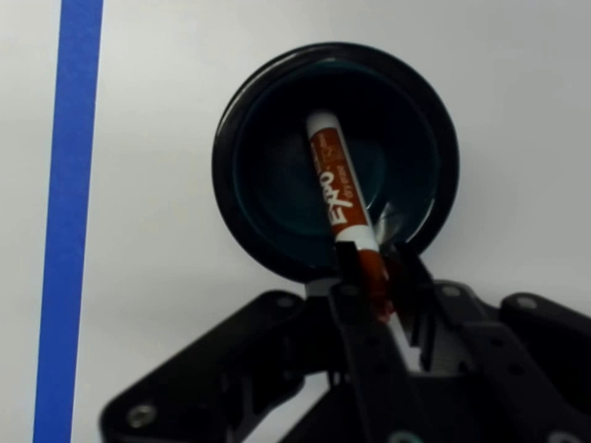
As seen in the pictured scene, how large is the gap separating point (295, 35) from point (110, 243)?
0.542 feet

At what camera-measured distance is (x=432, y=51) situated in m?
0.27

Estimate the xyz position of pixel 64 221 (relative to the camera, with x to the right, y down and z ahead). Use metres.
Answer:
(-0.138, 0.000, 0.268)

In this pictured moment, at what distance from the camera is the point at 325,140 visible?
0.674ft

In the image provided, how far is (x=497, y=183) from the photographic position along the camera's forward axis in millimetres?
280

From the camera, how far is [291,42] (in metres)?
0.26

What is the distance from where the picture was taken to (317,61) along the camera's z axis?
0.18m

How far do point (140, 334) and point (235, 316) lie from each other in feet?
0.62

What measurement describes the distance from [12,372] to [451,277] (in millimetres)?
280

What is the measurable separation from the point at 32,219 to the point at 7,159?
38 mm

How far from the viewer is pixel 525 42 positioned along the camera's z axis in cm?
27.1

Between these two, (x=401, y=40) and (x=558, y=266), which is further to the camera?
(x=558, y=266)

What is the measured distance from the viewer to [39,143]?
0.860ft

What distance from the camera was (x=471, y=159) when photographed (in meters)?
0.28

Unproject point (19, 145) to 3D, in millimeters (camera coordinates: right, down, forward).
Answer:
(-161, -44, 262)

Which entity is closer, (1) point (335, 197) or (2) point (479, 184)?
(1) point (335, 197)

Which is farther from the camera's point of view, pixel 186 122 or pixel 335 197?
pixel 186 122

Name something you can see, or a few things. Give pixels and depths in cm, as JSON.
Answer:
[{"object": "mug", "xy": [270, 181], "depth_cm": 24.4}, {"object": "table", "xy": [155, 164], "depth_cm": 26.7}]
